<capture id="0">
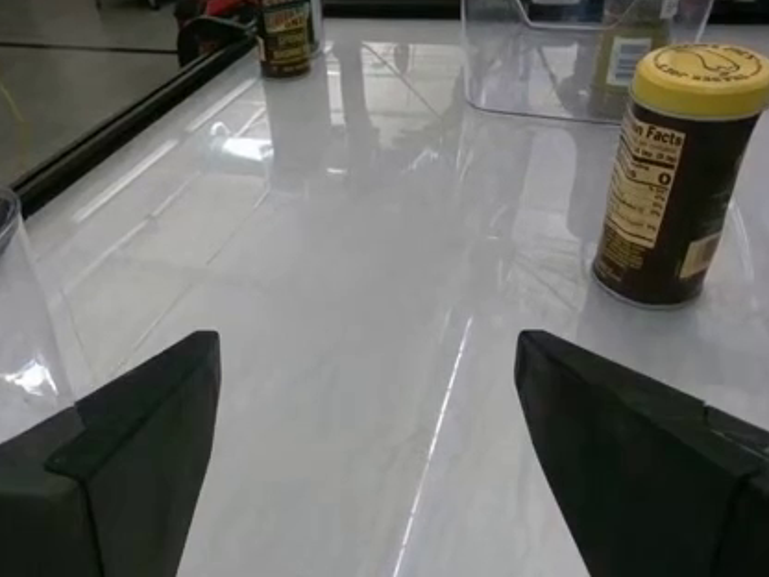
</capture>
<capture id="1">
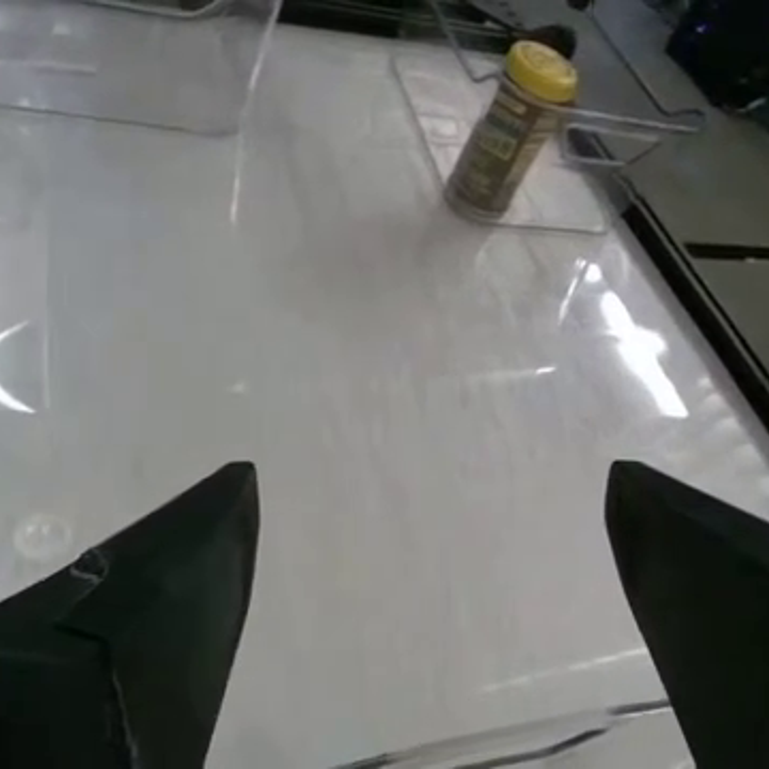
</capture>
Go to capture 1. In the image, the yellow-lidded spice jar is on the right.
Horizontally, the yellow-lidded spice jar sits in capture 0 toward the right.
